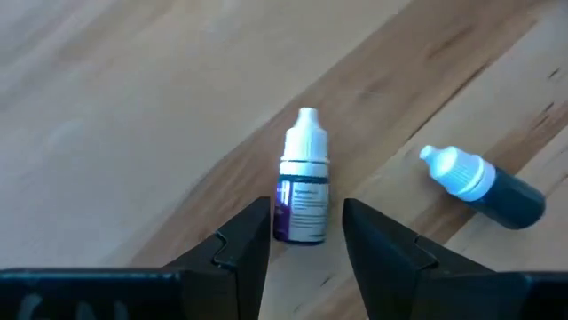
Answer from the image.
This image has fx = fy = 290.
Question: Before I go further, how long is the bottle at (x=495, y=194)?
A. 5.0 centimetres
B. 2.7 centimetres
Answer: A. 5.0 centimetres

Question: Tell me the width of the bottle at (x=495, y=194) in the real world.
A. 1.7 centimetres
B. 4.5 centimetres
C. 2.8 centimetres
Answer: A. 1.7 centimetres

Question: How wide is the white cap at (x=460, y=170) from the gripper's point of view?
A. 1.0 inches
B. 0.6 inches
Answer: B. 0.6 inches

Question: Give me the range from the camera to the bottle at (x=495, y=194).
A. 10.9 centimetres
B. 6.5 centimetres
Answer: A. 10.9 centimetres

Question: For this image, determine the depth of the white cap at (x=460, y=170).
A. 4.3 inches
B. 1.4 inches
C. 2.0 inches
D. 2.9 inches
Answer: A. 4.3 inches

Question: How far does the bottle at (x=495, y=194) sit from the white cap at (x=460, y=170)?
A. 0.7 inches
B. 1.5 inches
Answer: A. 0.7 inches

